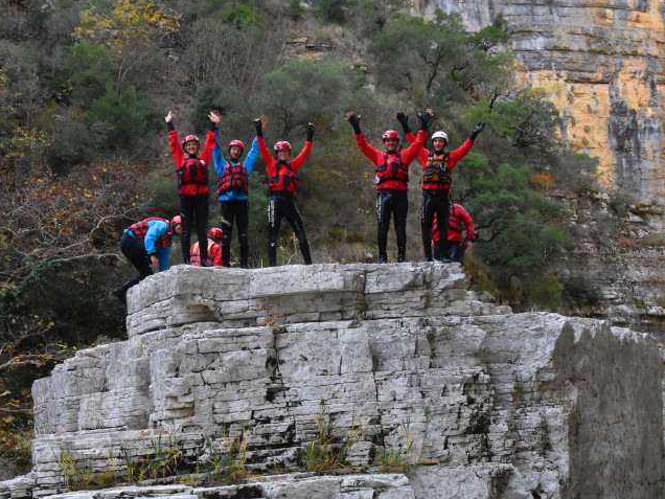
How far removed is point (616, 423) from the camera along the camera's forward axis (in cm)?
1163

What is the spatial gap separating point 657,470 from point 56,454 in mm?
7228

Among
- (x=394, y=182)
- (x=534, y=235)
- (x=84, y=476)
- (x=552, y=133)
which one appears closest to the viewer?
(x=84, y=476)

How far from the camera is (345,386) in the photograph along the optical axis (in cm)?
978

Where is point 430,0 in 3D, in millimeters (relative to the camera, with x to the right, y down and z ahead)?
(2869, -7302, 31442)

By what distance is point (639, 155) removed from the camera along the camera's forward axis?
3221cm

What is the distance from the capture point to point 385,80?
2569 centimetres

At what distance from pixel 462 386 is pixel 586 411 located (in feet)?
5.63

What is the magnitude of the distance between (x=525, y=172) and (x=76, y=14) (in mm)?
11878

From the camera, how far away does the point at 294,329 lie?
9985mm

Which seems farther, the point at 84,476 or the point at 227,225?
the point at 227,225

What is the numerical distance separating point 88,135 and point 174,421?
45.5ft

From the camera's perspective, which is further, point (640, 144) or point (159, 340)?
point (640, 144)

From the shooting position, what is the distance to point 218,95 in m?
24.7

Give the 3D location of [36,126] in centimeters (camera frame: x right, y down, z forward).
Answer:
(-627, -261, 2272)

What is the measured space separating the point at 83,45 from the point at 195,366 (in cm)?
1672

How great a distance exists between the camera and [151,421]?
32.9 ft

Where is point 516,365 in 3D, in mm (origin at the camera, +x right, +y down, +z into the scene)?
(1800, 1138, 10488)

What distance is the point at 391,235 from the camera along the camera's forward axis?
2127 cm

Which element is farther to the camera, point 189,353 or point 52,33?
point 52,33

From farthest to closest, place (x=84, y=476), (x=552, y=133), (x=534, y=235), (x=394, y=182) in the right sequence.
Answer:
(x=552, y=133)
(x=534, y=235)
(x=394, y=182)
(x=84, y=476)

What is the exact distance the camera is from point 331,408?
382 inches

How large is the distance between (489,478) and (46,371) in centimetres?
1063
